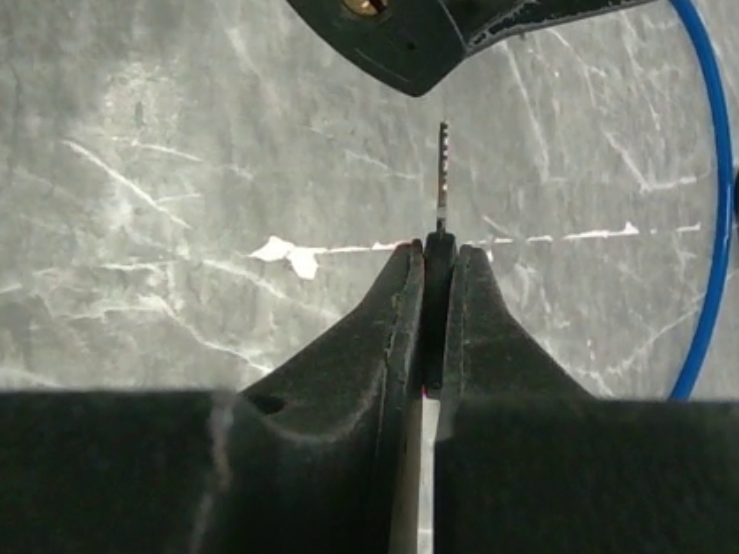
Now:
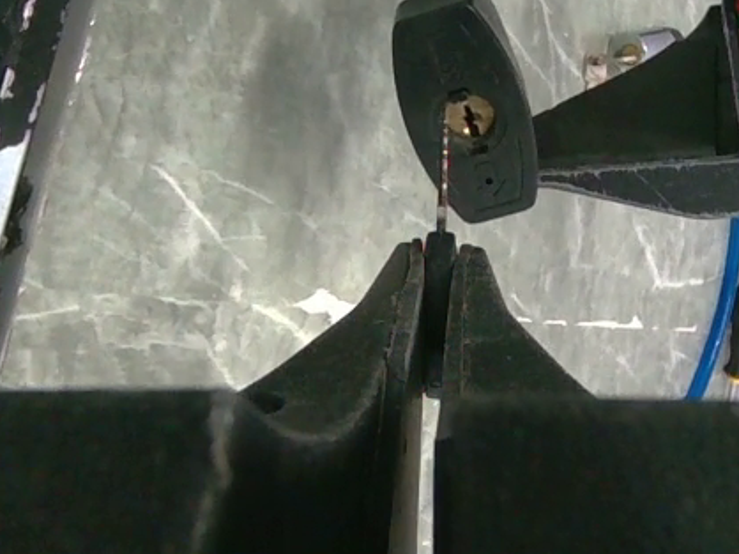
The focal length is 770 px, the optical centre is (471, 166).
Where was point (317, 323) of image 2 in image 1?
[277, 271]
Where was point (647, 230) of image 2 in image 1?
[620, 136]
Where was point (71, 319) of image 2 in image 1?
[16, 297]
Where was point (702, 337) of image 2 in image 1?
[709, 234]
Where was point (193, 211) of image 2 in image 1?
[118, 179]
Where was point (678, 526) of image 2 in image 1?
on the gripper
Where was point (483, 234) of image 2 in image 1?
[437, 162]
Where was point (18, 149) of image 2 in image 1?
out of view
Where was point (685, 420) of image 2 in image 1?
on the gripper
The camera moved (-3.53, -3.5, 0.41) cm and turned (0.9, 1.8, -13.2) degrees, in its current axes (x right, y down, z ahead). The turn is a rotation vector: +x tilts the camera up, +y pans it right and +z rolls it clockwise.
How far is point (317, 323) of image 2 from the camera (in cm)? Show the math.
Same point in image 1: (277, 271)
Lens distortion: small
Corrected for the turn = (277, 271) rotated by (-0.9, -1.8, 13.2) degrees = (230, 234)
Shift in y = 234 − 323 = -89 px
Pixels from centre = 234 − 166 = 68 px
Depth = (focal length × move down − pixels from centre × move ahead) / shift = (770 × (-3.5) − 68 × 0.41) / (-89) = (-2695 − 27.88) / (-89) = -2722.88 / (-89) = 30.6 cm
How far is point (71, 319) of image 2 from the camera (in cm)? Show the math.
Same point in image 1: (16, 297)
Lens distortion: small
Corrected for the turn = (16, 297) rotated by (-0.9, -1.8, 13.2) degrees = (-38, 199)
Shift in y = 199 − 319 = -120 px
Pixels from centre = 199 − 166 = 33 px
Depth = (focal length × move down − pixels from centre × move ahead) / shift = (770 × (-3.5) − 33 × 0.41) / (-120) = (-2695 − 13.53) / (-120) = -2708.53 / (-120) = 22.6 cm
